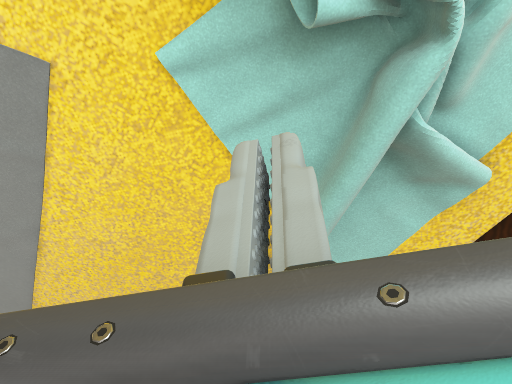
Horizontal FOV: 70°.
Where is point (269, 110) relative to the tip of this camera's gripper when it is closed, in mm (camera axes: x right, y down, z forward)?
(6, -58, 171)

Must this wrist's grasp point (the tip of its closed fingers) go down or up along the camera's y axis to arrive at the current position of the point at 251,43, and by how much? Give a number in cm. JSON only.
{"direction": "up", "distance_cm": 10.4}

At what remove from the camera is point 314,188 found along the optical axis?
108 mm

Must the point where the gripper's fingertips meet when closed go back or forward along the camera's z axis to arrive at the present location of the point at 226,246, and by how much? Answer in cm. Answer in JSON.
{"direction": "back", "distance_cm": 5.6}

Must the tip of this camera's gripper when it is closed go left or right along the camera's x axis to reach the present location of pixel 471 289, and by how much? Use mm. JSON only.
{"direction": "right", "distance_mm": 26}

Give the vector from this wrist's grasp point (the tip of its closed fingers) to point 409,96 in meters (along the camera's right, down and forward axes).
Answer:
(0.103, -0.054, 0.109)

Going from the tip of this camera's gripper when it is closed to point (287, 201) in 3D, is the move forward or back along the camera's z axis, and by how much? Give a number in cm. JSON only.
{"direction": "back", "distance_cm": 4.6}

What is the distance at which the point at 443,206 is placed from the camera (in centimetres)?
37.2

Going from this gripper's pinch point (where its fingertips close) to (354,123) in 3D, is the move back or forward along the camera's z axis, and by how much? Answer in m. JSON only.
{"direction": "forward", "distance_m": 0.159}

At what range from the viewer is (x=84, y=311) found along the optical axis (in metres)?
0.071

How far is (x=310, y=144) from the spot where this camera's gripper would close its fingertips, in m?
0.199

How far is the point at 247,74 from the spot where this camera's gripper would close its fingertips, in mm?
179

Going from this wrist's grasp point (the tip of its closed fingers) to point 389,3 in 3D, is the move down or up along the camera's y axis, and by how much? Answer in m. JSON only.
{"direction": "up", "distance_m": 0.118}

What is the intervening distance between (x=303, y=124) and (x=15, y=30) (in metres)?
0.251

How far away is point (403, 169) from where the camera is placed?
1.150ft

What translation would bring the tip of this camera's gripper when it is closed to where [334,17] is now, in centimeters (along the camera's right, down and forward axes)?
(4.6, -10.2, 9.2)

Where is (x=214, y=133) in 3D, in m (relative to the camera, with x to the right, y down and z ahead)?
(-0.039, -0.055, 0.342)

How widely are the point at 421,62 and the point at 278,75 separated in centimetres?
10.9

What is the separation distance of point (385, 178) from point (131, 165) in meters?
0.253

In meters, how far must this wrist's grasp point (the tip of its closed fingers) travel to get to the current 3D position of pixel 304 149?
0.201
